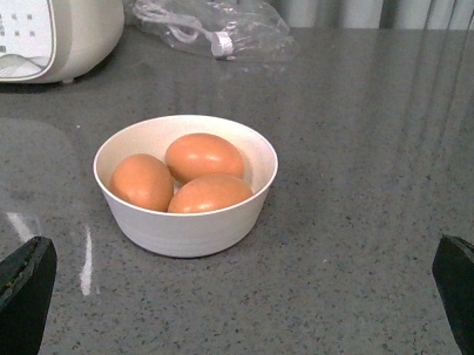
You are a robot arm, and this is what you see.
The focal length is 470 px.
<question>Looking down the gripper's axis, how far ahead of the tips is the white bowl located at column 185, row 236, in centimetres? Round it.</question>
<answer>Around 13 centimetres</answer>
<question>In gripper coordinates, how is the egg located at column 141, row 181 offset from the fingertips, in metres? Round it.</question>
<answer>0.04 metres to the left; 0.10 metres down; 0.17 metres forward</answer>
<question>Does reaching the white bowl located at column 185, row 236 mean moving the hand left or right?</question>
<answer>Left</answer>
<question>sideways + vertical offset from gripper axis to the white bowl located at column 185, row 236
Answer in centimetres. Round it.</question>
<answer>2 centimetres to the left; 11 centimetres down</answer>
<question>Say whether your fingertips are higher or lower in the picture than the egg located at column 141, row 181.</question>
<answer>Lower</answer>
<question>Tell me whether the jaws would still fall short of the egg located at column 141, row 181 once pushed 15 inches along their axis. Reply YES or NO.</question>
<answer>NO</answer>
